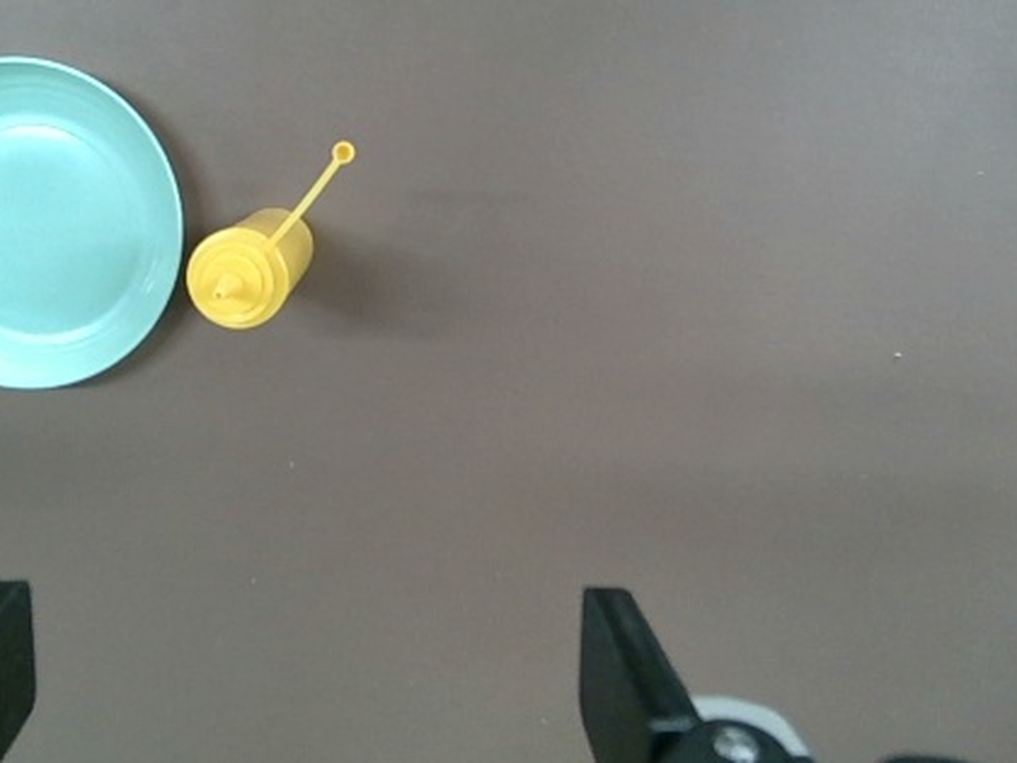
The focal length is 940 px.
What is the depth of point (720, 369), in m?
0.575
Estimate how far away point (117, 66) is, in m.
0.570
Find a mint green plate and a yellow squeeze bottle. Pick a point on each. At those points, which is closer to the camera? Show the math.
Mint green plate: pixel (18, 194), depth ≈ 57.7 cm
Yellow squeeze bottle: pixel (243, 267), depth ≈ 42.8 cm
Depths: 42.8 < 57.7
Closer to the camera: yellow squeeze bottle
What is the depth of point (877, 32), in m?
0.547
